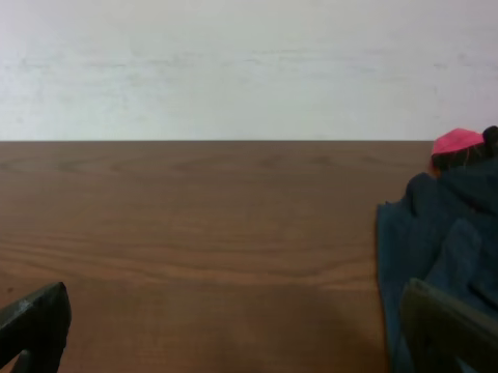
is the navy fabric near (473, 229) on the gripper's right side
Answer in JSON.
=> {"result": true}
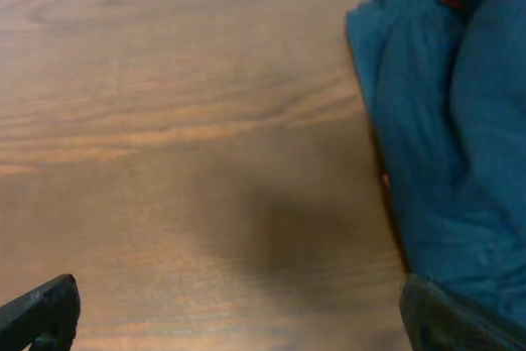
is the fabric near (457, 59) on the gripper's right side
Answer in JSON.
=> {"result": true}
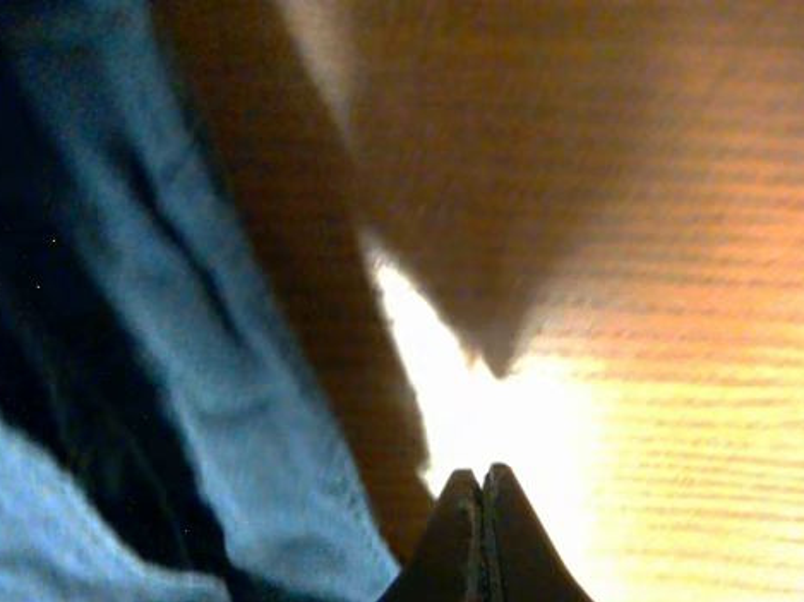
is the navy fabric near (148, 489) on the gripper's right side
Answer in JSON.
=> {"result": false}
